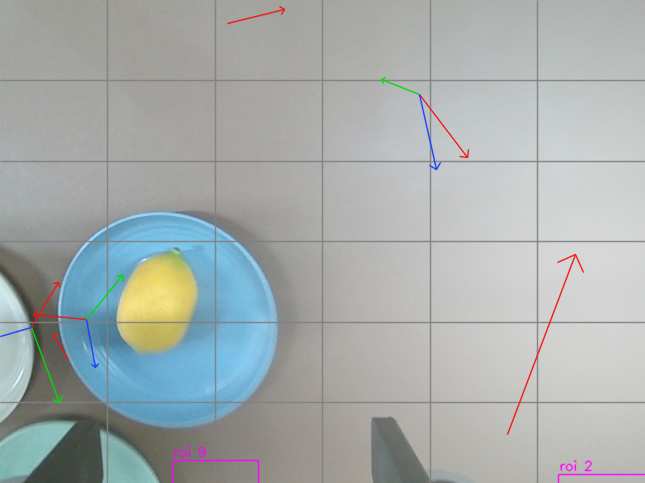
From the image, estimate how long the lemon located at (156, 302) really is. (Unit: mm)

84 millimeters

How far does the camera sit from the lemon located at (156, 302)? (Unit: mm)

362 millimeters

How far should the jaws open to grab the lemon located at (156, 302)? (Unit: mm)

59 millimeters

